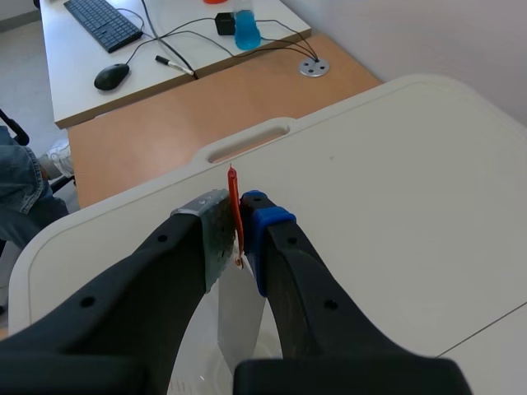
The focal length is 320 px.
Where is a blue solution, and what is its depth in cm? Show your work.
Pixel: (248, 37)
Opposite edges: (235, 30), (258, 30)
Size in pixels = 258 - 235 = 23 px
Physical size ≈ 5.7 cm
Depth = focal length · physical size / size in pixels = 320 · 5.7 / 23 = 79.3 cm
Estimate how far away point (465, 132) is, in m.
0.351
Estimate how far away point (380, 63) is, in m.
0.723
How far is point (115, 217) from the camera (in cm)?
32.7
